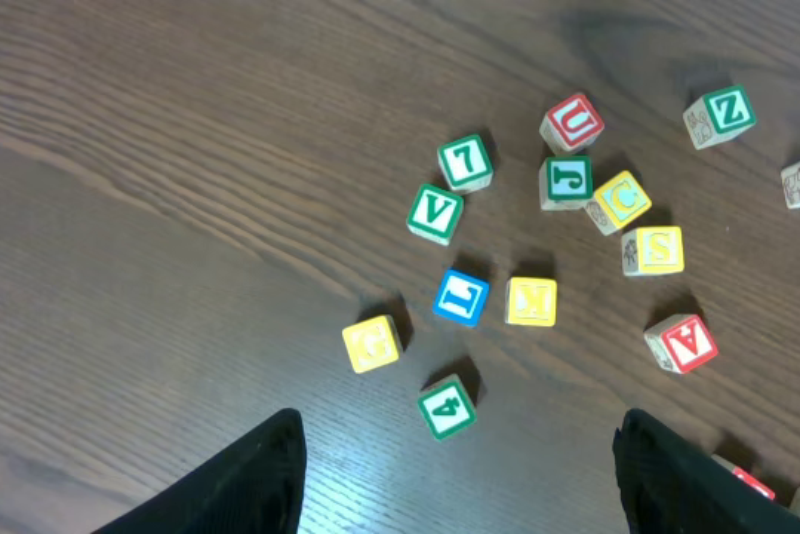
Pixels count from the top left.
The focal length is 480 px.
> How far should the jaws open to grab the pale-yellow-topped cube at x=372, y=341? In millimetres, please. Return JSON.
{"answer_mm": 33}
